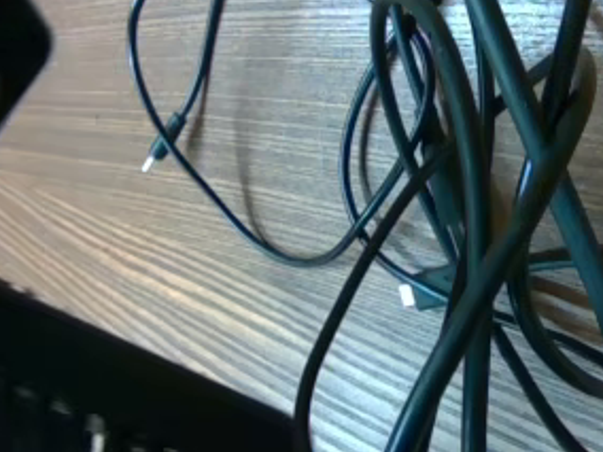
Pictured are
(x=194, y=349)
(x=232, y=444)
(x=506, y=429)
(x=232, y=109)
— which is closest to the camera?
(x=232, y=444)

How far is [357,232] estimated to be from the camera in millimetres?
238

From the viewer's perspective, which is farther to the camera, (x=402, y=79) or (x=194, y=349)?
(x=194, y=349)

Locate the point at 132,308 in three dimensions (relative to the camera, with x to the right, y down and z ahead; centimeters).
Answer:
(-8.7, 4.4, 36.8)

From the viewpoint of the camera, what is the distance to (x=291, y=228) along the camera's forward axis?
0.27 m

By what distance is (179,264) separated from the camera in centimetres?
32.9

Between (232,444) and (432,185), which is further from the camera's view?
(432,185)

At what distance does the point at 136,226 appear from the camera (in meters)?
0.35

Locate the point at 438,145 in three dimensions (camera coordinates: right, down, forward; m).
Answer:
(0.042, -0.024, 0.207)

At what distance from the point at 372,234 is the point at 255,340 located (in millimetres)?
85

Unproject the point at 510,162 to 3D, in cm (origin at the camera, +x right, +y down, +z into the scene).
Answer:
(6.0, -1.8, 19.3)

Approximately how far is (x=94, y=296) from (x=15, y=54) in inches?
10.28

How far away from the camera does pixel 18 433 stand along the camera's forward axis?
0.09 m

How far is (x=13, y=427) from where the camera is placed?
0.291 feet

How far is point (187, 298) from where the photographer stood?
1.071 feet

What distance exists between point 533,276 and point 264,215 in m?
0.12

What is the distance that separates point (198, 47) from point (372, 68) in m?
0.10

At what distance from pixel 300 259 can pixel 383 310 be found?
0.144 feet

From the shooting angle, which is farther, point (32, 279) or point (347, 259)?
point (32, 279)

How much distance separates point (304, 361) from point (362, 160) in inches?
3.35

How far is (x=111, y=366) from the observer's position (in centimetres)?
9.0

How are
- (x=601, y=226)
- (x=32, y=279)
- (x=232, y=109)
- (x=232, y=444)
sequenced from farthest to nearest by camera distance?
(x=32, y=279) > (x=232, y=109) > (x=601, y=226) > (x=232, y=444)

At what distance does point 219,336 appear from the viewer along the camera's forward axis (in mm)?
311
